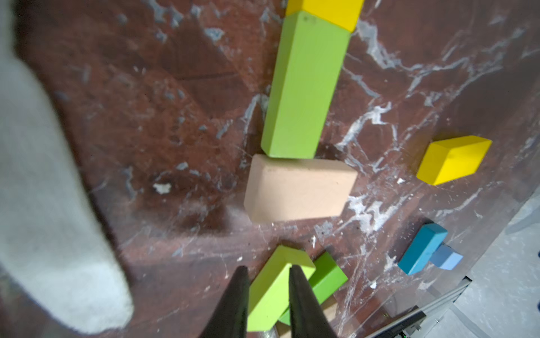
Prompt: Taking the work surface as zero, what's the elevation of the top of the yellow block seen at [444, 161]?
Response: Approx. 15 millimetres

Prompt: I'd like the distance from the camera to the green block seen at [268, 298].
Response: Approx. 126 millimetres

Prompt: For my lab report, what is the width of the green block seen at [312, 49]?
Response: Approx. 26 millimetres

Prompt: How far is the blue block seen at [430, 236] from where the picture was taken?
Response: Approx. 206 millimetres

